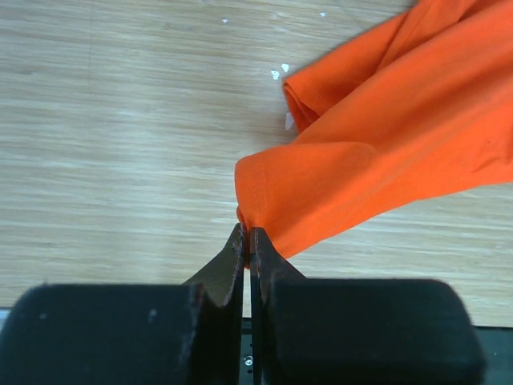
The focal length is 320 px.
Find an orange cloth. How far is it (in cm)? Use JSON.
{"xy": [403, 114], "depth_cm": 25.7}
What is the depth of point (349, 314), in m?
0.032
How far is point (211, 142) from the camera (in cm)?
29.0
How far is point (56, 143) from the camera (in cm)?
28.3
